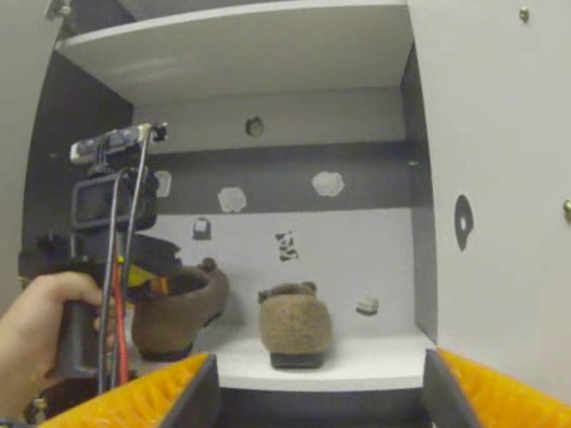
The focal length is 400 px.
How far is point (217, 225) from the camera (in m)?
0.65
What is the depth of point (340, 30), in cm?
48.0
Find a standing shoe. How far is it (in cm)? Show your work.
Position in the image: (294, 324)
Edges: (259, 326), (333, 326)
Apparent span = 333 - 259 = 74 px
Real span ≈ 7.7 cm
Depth = focal length * real span / apparent span = 400 * 7.7 / 74 = 41.6 cm
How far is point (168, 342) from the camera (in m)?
0.40
